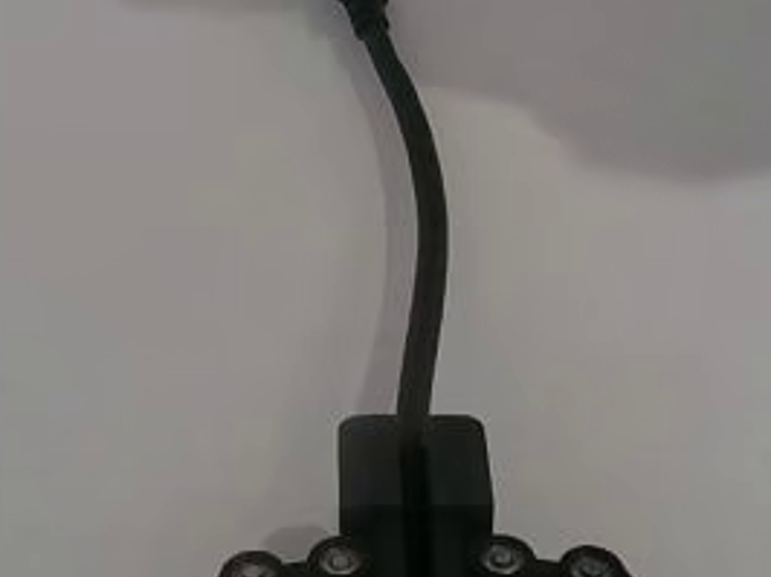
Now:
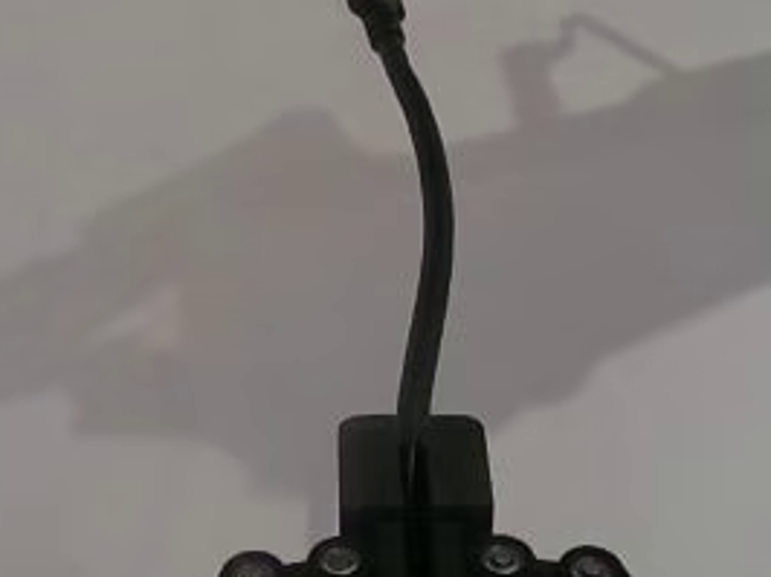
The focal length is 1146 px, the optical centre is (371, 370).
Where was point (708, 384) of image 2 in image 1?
out of view
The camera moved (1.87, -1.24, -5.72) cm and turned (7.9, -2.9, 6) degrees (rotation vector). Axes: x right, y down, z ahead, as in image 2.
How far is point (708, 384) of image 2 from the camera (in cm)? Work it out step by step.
Same point in image 1: out of view, so can't triangulate
Depth by eye ≈ 26.9 cm
